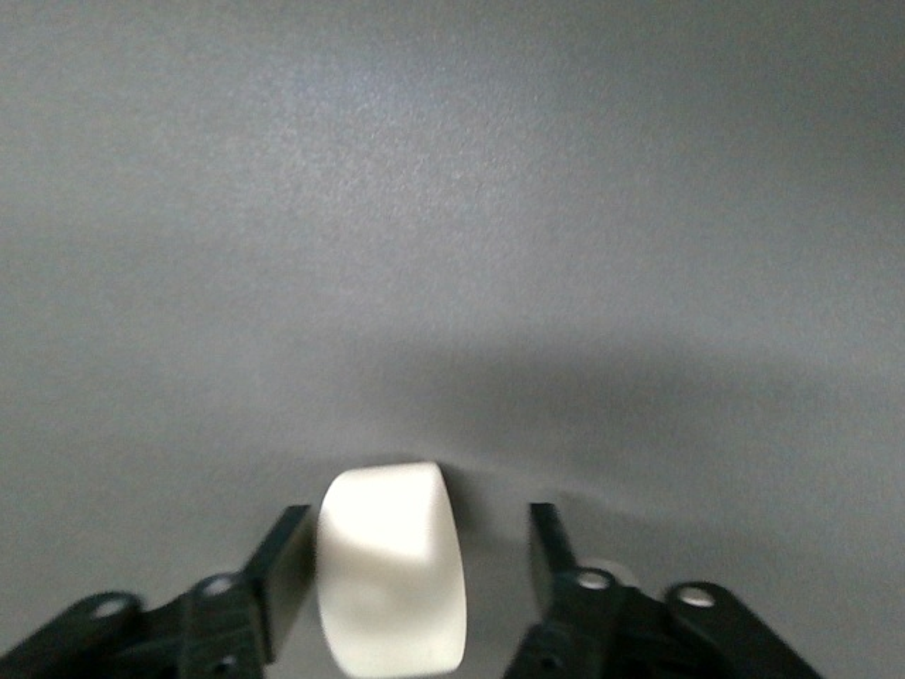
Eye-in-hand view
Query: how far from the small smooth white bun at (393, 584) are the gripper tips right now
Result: approximately 0.022 m
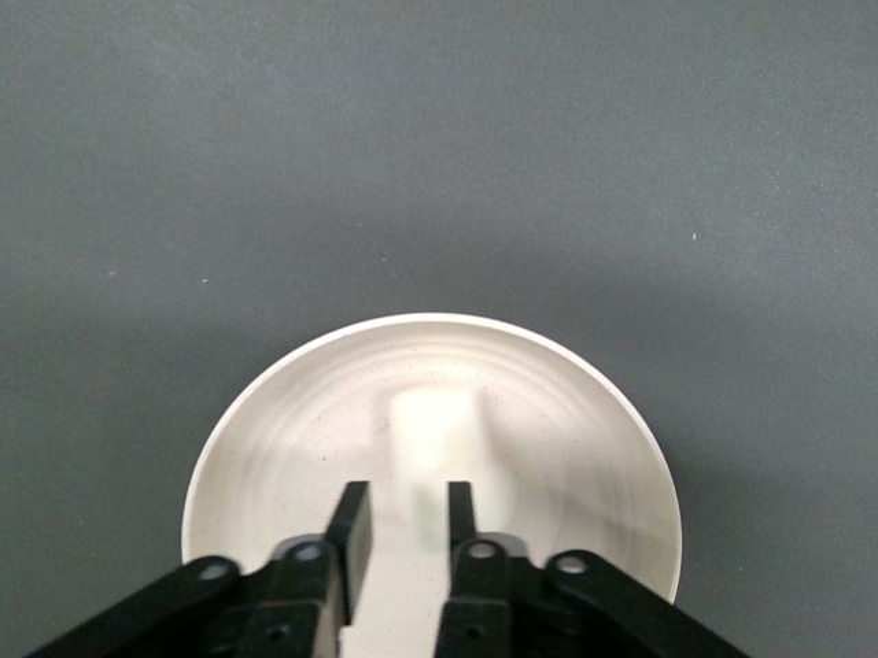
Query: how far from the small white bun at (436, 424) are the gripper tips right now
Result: approximately 0.063 m
